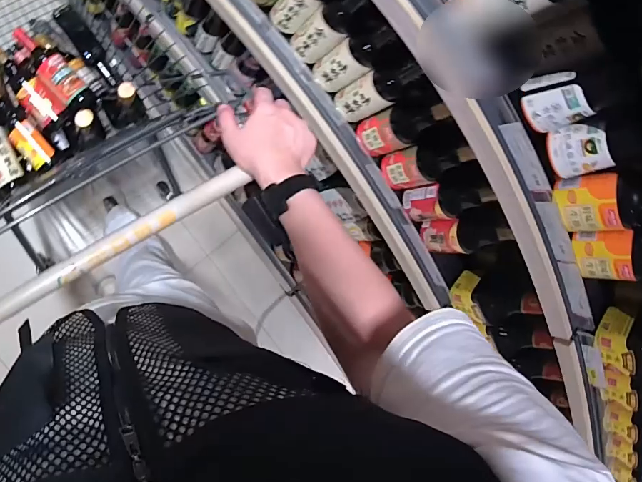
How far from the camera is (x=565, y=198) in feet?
1.627

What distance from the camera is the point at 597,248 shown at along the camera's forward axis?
19.58 inches

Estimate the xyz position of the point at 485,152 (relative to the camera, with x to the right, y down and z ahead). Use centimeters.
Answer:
(20.9, -10.7, 51.1)

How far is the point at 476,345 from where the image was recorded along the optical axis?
302 millimetres

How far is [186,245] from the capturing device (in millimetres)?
1439

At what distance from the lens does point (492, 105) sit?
1.621 feet

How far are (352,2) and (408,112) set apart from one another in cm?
18.9

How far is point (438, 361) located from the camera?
298 mm

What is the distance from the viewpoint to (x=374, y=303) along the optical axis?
1.403 ft

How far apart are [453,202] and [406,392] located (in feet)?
1.516

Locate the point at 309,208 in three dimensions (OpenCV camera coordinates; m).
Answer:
(-0.012, -0.034, 0.469)

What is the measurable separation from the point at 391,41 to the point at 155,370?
531 mm

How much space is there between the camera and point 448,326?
1.077 ft

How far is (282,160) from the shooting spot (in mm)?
504

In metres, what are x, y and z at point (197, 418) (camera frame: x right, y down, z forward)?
(-0.066, 0.100, 0.225)
